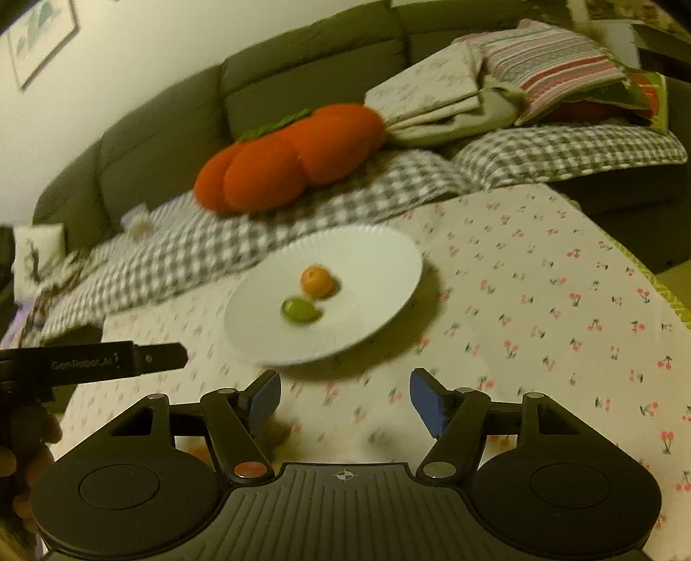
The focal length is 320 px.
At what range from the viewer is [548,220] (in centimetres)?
32.6

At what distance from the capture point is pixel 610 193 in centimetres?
41.7

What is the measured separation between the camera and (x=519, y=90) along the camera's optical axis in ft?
1.394

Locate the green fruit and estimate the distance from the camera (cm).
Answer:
[299,310], 32.8 cm

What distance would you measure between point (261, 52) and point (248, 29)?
186mm

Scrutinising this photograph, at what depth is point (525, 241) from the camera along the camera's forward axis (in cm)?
31.9

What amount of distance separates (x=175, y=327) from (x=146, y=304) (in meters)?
0.133

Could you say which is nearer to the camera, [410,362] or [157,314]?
[410,362]

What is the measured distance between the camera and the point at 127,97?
2.883ft

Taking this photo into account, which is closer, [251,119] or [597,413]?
[597,413]

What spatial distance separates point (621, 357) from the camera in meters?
0.179

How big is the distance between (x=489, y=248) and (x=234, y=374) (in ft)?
1.003

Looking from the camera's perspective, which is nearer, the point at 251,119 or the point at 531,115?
the point at 531,115

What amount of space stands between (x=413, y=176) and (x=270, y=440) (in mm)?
405

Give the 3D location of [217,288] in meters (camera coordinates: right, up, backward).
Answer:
(-0.194, 0.015, -0.460)

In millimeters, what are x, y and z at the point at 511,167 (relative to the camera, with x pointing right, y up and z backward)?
(248, 197, -409)

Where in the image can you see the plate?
(367,311)

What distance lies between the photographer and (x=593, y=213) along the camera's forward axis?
435mm

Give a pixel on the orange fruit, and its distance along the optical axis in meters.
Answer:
(318, 281), 0.342 meters

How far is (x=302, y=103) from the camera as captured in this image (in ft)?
2.624
